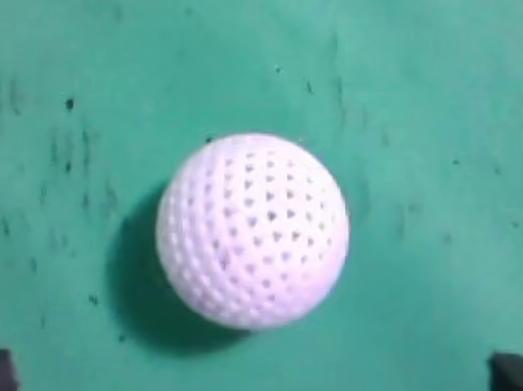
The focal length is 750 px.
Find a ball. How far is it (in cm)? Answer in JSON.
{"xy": [252, 210], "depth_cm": 14.3}
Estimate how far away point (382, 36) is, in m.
0.18
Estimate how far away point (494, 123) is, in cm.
18.1
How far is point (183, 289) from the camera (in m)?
0.15
